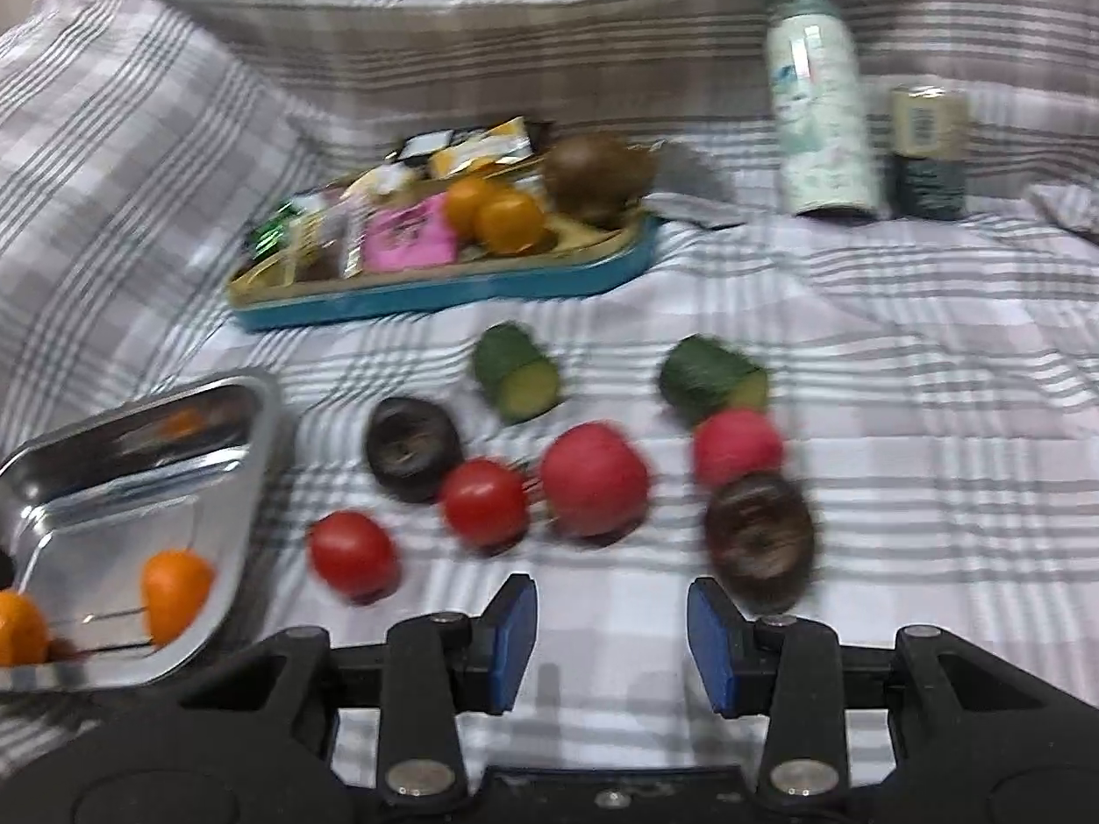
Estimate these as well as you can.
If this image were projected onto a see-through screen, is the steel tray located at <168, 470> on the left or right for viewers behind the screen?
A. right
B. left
A
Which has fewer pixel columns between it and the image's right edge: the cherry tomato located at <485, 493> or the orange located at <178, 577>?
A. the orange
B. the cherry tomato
B
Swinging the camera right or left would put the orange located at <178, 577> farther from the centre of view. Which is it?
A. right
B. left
A
